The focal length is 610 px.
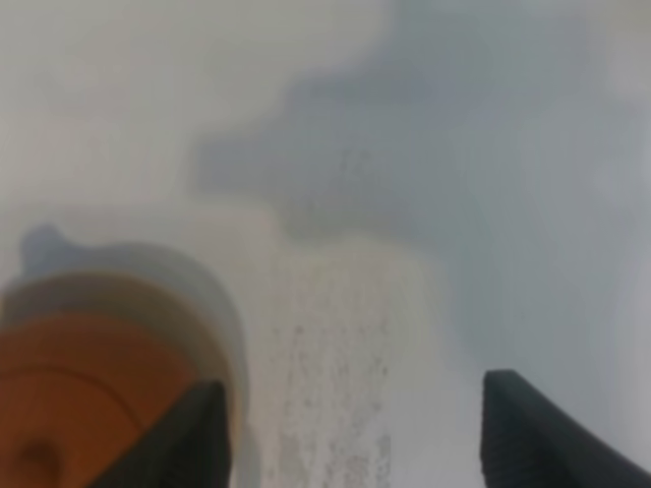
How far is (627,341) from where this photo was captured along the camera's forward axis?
0.859ft

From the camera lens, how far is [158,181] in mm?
241

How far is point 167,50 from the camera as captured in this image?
0.244m

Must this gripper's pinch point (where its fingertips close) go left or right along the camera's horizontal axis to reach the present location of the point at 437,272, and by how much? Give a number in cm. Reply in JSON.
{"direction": "right", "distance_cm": 4.3}

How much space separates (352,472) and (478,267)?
9.8 centimetres

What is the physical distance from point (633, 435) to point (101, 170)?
203mm

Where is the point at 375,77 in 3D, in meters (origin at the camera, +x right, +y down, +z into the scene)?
(0.022, -0.070, 0.254)

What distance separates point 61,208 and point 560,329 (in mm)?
207

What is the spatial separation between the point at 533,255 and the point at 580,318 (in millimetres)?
33

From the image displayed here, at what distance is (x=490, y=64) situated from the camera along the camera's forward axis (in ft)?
0.856

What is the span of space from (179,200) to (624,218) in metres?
0.186

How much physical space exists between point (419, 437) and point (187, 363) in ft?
0.322

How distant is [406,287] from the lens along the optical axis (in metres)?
0.252

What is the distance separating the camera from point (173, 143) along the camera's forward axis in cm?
24.2

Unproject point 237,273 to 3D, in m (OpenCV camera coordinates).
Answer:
(-0.034, 0.010, 0.243)

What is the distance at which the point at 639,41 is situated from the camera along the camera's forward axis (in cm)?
27.0

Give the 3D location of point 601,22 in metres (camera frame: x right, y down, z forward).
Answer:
(0.121, -0.098, 0.268)

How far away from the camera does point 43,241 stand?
23.4 centimetres

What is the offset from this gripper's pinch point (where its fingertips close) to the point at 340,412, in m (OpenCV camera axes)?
(0.002, 0.035, 0.127)

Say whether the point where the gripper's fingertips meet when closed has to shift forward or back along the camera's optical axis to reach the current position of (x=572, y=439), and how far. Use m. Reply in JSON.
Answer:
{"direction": "back", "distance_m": 0.021}

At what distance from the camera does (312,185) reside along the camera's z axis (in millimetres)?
248

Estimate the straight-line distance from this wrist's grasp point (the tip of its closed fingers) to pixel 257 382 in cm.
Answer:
12.9
